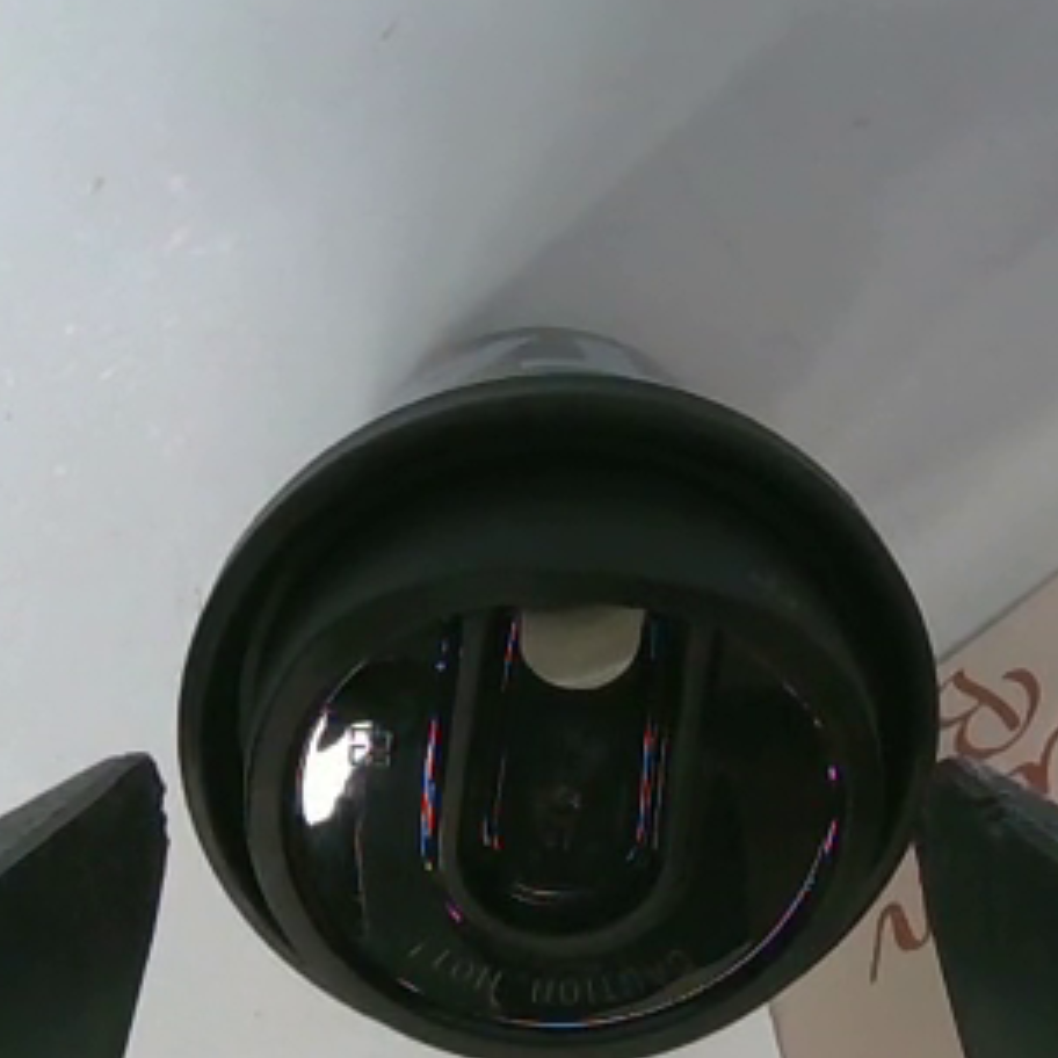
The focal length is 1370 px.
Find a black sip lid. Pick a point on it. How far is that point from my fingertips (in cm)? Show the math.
Where the fingertips would meet: pixel (537, 776), depth ≈ 14.9 cm
Black sip lid: pixel (558, 725), depth ≈ 14.2 cm
Forward = object depth − fingertip depth = 14.2 − 14.9 = -0.7 cm
Right of the fingertips ≈ 0.2 cm
Down from the fingertips ≈ -0.6 cm
Straight-line distance = √(forward² + right² + down²) = √((-0.7)² + 0.2² + (-0.6)²) = 0.9 cm
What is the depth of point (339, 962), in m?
0.149
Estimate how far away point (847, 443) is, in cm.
23.6
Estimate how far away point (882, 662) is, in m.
0.147
